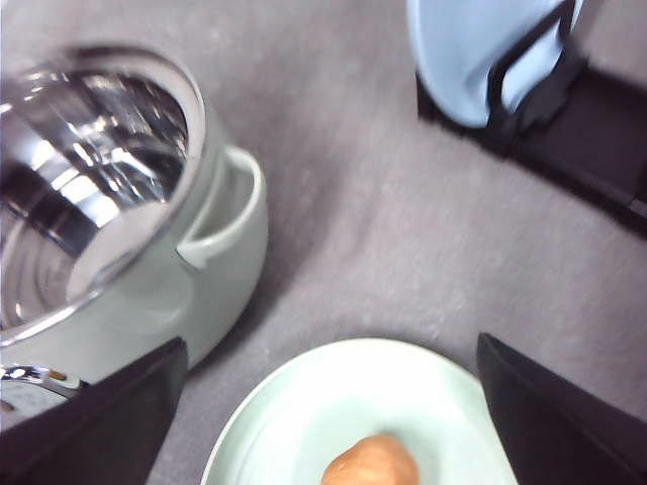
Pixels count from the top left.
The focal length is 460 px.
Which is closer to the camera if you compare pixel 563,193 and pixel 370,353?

Pixel 370,353

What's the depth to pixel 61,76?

Roughly 33.9 cm

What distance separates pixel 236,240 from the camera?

Roughly 25.5 cm

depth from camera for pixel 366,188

Roughly 40.0 cm

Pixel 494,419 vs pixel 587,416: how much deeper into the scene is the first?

Roughly 3.2 cm

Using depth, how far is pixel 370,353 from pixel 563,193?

Roughly 20.0 cm

